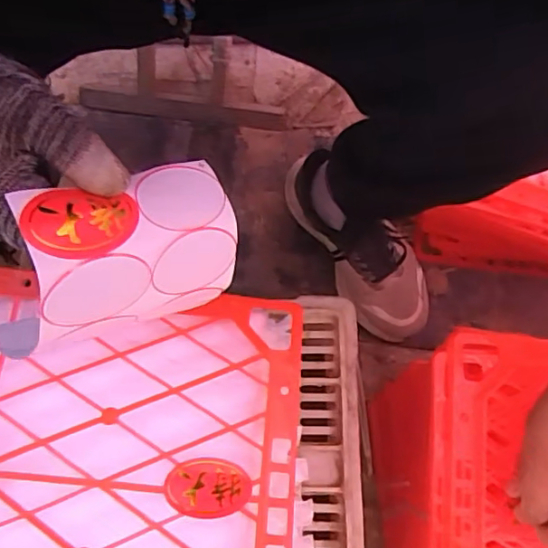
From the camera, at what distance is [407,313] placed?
2.473ft

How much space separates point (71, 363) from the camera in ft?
1.31

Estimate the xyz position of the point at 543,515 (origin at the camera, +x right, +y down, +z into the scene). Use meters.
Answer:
(0.199, 0.178, 0.429)

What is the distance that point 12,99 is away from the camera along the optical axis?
258 millimetres

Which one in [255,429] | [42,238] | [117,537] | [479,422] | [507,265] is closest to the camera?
[42,238]

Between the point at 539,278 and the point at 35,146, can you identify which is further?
the point at 539,278

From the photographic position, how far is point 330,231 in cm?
72.7

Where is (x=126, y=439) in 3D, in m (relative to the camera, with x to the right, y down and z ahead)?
(-0.098, 0.109, 0.379)

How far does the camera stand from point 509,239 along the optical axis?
0.73m

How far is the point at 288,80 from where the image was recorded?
0.89 metres

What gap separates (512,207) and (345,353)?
11.03 inches

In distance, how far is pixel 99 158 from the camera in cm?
27.4

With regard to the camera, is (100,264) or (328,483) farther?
(328,483)

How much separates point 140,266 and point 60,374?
0.15 m

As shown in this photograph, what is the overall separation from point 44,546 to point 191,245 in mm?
212

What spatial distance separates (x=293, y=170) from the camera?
80.6 cm

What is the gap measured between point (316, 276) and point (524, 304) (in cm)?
29.9

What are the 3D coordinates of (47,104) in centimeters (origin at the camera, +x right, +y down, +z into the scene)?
(-10.6, -8.0, 26.4)

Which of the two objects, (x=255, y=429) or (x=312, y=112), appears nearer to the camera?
(x=255, y=429)

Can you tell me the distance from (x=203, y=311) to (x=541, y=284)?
598mm

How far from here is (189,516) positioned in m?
0.36

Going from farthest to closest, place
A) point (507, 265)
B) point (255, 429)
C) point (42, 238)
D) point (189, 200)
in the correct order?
point (507, 265), point (255, 429), point (189, 200), point (42, 238)

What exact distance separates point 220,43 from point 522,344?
57.1cm
